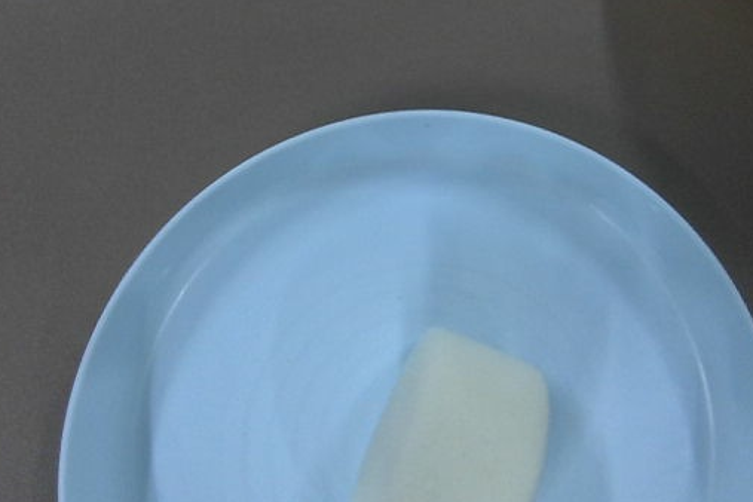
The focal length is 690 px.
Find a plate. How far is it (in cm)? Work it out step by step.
Position in the image: (251, 340)
Edge pixels: (106, 309), (746, 309)
Span in pixels = 746 − 106 = 640 px
Real span ≈ 16.5 cm
Depth = focal length × real span / span in pixels = 690 × 16.5 / 640 = 17.8 cm
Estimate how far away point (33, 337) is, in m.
0.196
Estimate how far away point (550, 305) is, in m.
0.199
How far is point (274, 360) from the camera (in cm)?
19.4
